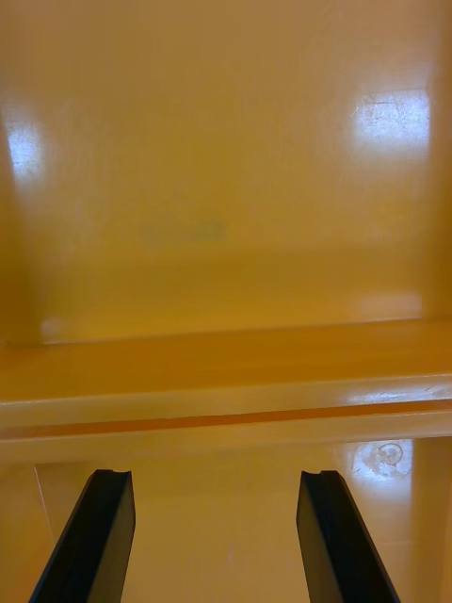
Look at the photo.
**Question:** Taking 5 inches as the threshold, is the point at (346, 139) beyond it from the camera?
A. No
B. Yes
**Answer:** B. Yes

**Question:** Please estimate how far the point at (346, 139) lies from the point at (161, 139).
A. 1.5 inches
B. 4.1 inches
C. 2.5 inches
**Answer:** B. 4.1 inches

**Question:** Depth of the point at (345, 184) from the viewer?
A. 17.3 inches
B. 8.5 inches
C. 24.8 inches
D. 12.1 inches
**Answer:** B. 8.5 inches

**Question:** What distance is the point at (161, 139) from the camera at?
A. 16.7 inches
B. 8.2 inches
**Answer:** B. 8.2 inches

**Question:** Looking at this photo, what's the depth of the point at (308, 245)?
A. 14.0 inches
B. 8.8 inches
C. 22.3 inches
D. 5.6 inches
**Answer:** B. 8.8 inches

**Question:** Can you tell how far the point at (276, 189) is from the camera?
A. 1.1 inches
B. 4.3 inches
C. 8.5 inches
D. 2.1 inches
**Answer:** C. 8.5 inches

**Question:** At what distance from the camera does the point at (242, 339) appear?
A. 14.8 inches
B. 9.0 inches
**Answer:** B. 9.0 inches

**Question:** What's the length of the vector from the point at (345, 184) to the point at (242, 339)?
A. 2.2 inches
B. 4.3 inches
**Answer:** B. 4.3 inches

